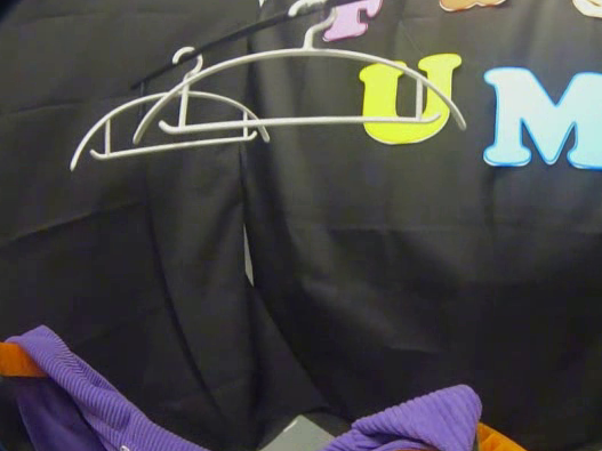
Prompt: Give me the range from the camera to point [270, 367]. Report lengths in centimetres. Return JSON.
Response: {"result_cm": 126.0}

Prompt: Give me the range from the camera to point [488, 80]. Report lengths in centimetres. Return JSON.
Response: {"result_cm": 85.7}

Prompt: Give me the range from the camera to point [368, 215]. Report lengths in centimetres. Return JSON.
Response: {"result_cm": 105.7}

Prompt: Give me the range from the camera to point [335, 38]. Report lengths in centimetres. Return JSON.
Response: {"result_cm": 120.3}

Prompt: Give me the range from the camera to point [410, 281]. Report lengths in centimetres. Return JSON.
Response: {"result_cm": 97.8}

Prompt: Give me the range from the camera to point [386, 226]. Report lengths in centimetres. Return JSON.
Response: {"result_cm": 102.0}

